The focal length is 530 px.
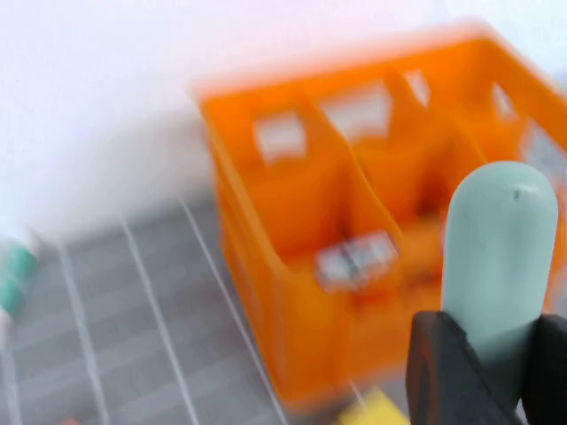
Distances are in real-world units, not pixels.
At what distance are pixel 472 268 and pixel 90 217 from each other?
1.158 ft

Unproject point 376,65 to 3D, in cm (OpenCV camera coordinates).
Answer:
(6.9, -11.1, 38.7)

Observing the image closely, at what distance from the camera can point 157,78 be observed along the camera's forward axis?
354 millimetres

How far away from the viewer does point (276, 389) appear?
348 millimetres

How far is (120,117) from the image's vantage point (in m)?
0.362

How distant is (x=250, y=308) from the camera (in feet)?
1.225

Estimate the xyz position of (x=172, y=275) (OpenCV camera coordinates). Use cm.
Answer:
(-8.3, 4.3, 41.1)

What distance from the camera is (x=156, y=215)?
435mm

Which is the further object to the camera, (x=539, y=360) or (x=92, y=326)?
(x=92, y=326)

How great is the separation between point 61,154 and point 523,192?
32.9 centimetres

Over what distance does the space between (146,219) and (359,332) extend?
0.207 m

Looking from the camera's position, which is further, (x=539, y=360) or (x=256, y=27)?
(x=256, y=27)

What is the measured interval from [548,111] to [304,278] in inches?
8.31

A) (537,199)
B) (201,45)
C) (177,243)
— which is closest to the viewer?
(537,199)

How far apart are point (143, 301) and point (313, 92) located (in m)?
0.196

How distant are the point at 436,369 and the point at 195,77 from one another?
0.314 metres

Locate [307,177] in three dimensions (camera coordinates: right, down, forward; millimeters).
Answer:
(18, -28, 350)

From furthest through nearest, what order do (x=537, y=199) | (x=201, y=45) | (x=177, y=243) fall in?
(x=177, y=243), (x=201, y=45), (x=537, y=199)

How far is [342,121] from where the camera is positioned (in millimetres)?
474

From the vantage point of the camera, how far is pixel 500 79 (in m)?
0.386

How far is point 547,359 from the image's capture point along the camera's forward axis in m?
0.103

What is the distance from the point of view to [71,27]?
0.312 m

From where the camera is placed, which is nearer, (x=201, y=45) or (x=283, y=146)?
(x=201, y=45)
